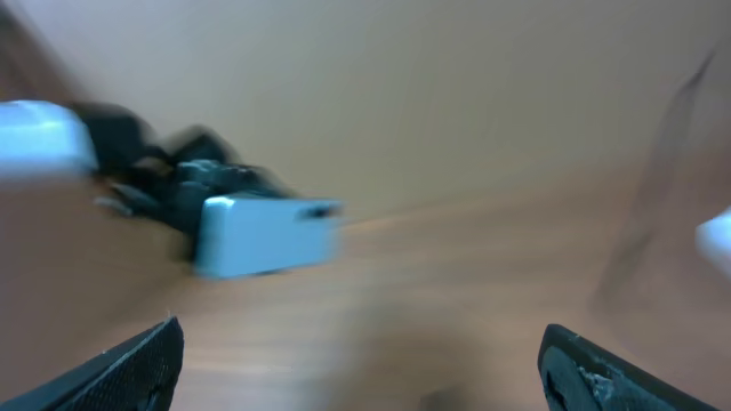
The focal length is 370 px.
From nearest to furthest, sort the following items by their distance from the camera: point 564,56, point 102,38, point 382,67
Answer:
point 564,56, point 382,67, point 102,38

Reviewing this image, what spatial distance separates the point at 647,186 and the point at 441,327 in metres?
0.312

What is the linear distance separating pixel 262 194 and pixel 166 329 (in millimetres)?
269

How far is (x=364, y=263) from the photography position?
23.76 inches

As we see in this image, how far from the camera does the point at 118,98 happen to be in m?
0.872

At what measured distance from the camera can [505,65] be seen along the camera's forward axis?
533 millimetres

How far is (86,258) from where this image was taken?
86.0 centimetres

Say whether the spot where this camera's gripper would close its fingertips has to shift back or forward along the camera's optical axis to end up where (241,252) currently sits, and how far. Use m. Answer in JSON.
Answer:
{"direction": "forward", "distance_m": 0.221}

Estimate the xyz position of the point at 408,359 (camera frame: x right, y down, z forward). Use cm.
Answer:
(4.7, 15.7, 37.5)

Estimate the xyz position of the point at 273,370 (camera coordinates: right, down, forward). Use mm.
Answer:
(-109, 206, 457)

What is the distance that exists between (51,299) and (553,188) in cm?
101.1

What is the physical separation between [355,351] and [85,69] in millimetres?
914

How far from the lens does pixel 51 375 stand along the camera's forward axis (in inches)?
30.60

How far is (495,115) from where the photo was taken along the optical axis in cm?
57.3

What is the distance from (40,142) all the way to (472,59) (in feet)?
1.729

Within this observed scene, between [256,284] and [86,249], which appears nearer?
[256,284]

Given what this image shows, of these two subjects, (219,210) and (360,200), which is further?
(360,200)

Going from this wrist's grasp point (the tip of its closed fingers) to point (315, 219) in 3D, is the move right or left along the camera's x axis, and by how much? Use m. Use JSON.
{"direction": "left", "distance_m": 0.047}

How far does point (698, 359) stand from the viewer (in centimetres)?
25.4

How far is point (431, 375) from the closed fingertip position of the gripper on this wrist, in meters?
0.286

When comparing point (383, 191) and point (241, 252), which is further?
point (383, 191)

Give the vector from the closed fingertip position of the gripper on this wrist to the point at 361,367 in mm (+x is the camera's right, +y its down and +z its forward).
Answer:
(0, 139, 301)

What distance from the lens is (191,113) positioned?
82.2 centimetres

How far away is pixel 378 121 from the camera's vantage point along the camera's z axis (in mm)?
655

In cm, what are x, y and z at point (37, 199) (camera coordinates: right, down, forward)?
(-70.8, -1.2, 80.0)

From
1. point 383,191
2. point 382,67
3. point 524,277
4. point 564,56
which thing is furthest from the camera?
point 383,191

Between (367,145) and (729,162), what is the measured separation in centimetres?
49.5
